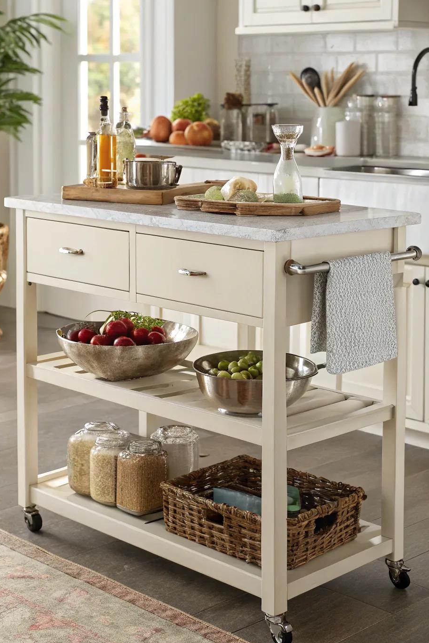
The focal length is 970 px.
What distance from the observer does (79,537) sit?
2853 millimetres

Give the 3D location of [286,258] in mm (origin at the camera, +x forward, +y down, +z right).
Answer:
(2137, -139, 159)

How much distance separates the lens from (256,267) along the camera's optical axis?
2159 millimetres

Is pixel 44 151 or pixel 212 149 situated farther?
pixel 44 151

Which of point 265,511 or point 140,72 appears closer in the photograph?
point 265,511

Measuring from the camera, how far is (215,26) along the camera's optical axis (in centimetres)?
513

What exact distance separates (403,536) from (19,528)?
113 cm

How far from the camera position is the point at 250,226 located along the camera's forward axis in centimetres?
214

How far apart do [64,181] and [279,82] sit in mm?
1542

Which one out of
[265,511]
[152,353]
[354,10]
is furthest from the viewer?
[354,10]

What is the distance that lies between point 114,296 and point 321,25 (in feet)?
7.00

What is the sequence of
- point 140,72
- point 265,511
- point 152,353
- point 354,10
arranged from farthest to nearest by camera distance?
point 140,72
point 354,10
point 152,353
point 265,511

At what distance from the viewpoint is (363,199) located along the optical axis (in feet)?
11.9

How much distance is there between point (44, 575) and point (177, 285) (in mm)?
871

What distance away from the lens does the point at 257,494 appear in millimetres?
2567

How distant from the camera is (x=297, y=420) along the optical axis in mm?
2344

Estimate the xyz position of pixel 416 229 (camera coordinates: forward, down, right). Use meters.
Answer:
(3.47, -0.33, 0.72)

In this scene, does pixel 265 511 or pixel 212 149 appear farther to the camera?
pixel 212 149

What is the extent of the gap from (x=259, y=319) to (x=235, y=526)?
0.55m

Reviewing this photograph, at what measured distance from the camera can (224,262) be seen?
223 cm

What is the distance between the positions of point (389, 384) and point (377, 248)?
368mm

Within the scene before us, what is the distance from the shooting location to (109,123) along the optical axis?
2.70 metres

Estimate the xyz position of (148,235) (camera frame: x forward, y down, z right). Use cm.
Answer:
(241, -21, -17)
